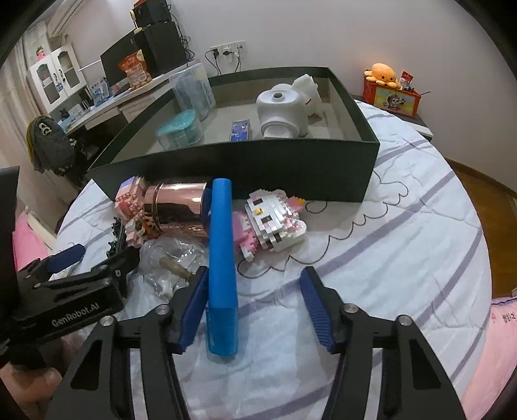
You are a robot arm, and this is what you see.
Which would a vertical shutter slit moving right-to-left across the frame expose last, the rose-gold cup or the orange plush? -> The rose-gold cup.
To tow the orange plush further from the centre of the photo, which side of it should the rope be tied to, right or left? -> Right.
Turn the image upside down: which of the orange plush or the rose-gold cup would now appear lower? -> The orange plush.
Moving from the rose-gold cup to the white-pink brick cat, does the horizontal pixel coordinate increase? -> Yes.
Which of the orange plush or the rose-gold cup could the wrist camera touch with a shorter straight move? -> The rose-gold cup.
